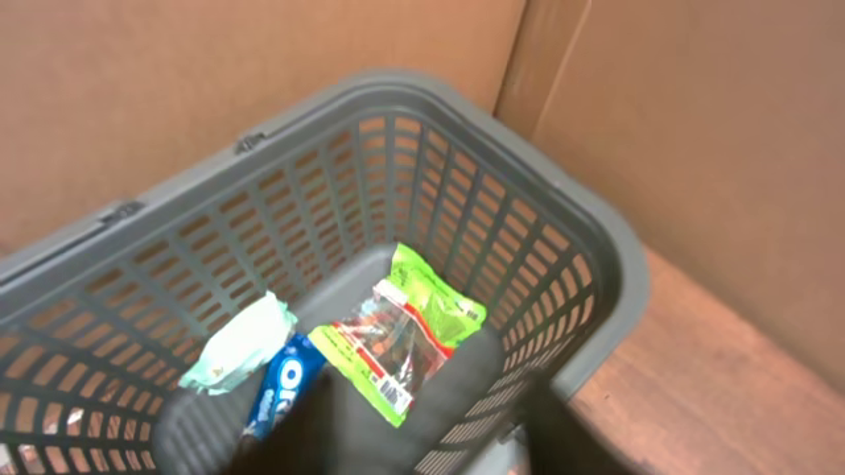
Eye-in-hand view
Q: To be placed on the blue packet, does the grey basket seen at (386, 165) have to go down or up in the frame?
A. up
B. down
A: B. down
Q: What direction should the gripper shift laterally to get closer to the blue packet?
A. right
B. left
A: B. left
Q: are your jaws left of the grey basket seen at (386, 165)?
A. Yes
B. No
A: B. No
